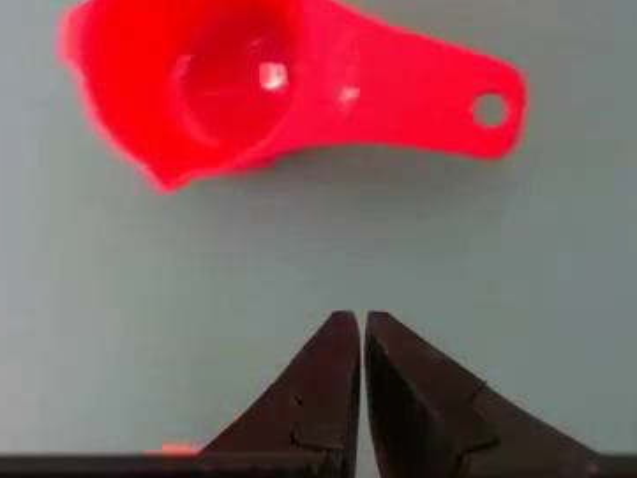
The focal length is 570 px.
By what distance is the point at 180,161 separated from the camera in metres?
0.186

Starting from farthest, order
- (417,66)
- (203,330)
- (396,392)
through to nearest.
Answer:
1. (203,330)
2. (417,66)
3. (396,392)

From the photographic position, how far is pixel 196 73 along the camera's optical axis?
0.206 metres

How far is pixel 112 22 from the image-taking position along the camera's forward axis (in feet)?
0.561

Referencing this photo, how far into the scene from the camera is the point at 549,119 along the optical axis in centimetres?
18.7

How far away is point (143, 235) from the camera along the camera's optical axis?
214mm

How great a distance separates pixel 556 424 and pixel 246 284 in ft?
0.382

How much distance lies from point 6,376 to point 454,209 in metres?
0.188

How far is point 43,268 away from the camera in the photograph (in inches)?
8.78

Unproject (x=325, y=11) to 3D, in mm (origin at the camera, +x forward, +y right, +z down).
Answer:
(162, 2, -65)

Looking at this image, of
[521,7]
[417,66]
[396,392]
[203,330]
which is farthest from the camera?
[203,330]

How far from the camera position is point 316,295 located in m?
0.204

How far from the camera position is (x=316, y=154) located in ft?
0.660

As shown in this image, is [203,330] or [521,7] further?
[203,330]

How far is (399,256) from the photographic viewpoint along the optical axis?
0.649 feet

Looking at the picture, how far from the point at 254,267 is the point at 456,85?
3.65 inches

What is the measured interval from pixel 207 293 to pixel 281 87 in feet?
0.261

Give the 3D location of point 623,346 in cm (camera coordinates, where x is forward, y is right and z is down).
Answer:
(18.7, 9.9, 3.5)

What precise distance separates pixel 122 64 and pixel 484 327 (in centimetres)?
14.6

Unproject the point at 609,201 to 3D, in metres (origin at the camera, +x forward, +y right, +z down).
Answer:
(0.185, 0.094, -0.012)

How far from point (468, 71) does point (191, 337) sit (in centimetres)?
13.4

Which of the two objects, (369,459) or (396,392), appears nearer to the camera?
(396,392)

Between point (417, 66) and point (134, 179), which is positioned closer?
point (417, 66)
